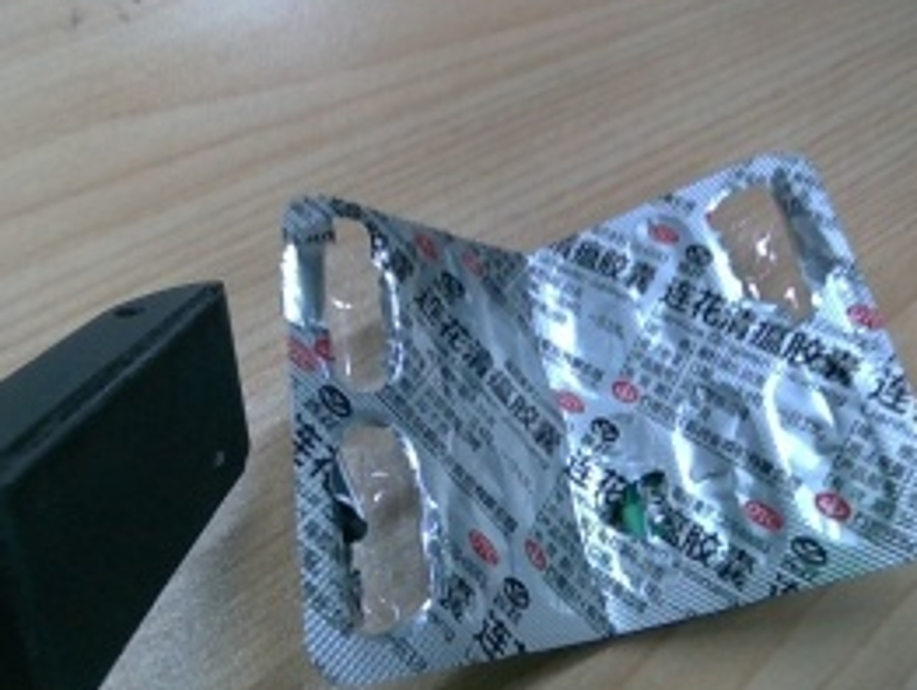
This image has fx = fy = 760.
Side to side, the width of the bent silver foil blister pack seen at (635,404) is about 7.1cm.
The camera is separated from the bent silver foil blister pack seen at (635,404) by 10.6cm.
